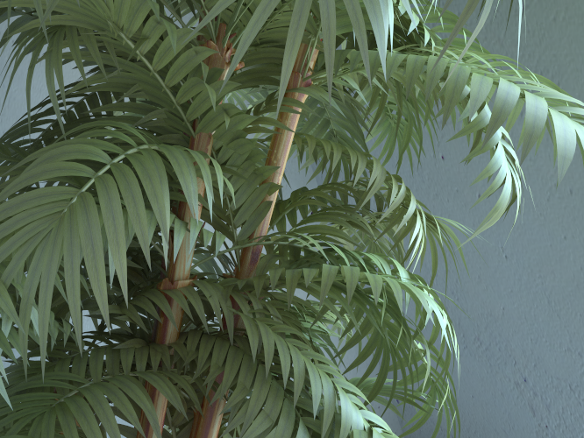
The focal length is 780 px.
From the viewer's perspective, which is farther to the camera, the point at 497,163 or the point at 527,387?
the point at 527,387

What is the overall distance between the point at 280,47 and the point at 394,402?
6.27 ft

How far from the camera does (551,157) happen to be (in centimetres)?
164

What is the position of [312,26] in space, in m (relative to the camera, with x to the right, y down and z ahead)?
(0.02, -0.21, 0.84)

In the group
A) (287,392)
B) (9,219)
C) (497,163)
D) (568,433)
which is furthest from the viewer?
(568,433)

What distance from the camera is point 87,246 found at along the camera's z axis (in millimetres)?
603

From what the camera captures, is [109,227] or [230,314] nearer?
[109,227]

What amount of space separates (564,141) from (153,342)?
1.77 ft

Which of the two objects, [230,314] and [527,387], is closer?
[230,314]

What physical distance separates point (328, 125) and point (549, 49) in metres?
0.60

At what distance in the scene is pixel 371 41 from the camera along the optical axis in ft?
3.41

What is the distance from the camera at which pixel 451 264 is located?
2074mm

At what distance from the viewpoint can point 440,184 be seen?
195cm

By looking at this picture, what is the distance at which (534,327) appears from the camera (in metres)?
1.94

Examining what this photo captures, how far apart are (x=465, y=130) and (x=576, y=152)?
38.0 inches

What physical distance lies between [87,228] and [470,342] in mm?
1737

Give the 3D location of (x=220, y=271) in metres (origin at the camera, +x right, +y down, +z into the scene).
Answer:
(-0.11, 0.08, 1.20)

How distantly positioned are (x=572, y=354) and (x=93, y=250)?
156 cm

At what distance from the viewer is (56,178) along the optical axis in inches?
30.4

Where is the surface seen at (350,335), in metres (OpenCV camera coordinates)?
(0.10, 0.19, 1.29)

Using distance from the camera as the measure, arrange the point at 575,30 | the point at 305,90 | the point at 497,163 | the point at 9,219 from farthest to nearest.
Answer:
1. the point at 575,30
2. the point at 305,90
3. the point at 497,163
4. the point at 9,219

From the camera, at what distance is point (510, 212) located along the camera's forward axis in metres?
1.81

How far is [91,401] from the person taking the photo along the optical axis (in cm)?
70
